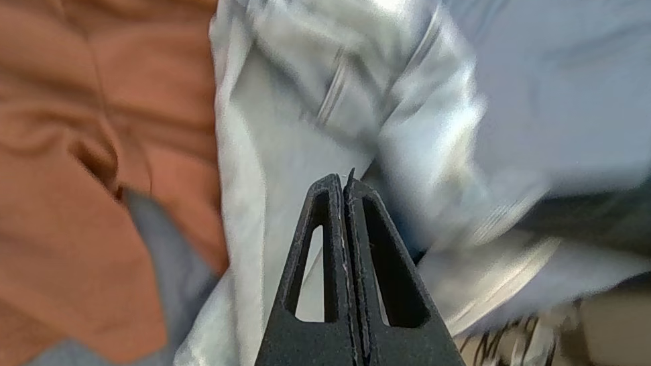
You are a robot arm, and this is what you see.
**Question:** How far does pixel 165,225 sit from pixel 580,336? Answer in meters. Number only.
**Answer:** 1.546

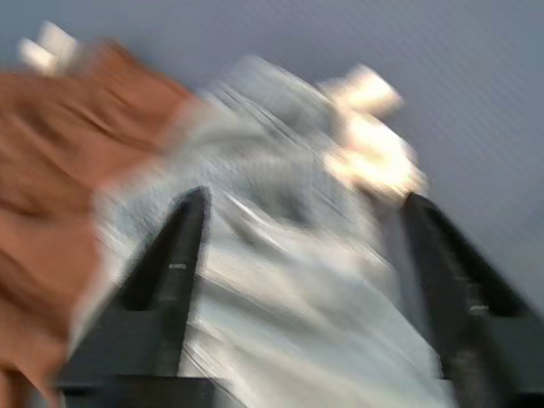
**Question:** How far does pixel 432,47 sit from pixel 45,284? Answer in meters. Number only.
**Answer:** 0.385

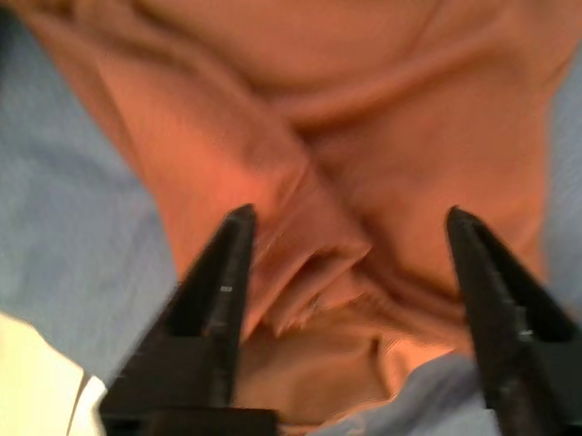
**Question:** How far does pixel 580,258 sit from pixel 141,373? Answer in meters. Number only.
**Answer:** 0.165

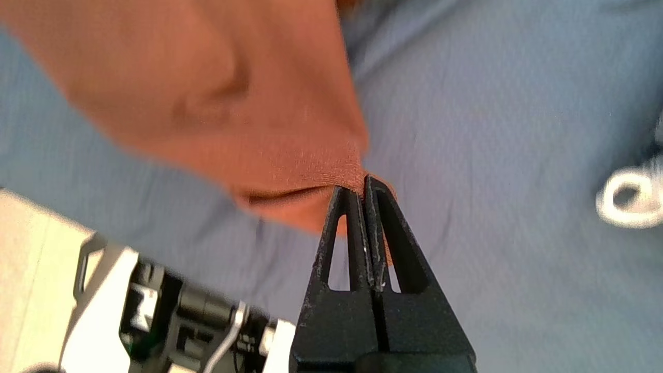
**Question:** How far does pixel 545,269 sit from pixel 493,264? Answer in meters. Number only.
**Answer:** 0.045

